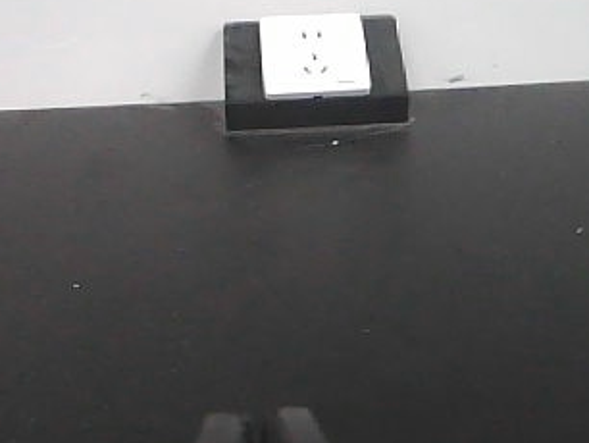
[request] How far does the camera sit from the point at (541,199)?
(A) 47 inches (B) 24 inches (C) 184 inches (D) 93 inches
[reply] (B)
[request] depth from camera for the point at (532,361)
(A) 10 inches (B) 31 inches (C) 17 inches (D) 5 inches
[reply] (C)
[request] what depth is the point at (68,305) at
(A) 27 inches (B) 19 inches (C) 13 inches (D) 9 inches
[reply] (B)
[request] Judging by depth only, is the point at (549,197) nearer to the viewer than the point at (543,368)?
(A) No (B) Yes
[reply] (A)
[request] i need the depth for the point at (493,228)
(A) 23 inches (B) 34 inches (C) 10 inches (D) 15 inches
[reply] (A)
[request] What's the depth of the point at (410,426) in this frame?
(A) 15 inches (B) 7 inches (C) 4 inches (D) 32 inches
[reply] (A)
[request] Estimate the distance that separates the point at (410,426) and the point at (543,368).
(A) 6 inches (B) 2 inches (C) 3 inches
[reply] (C)
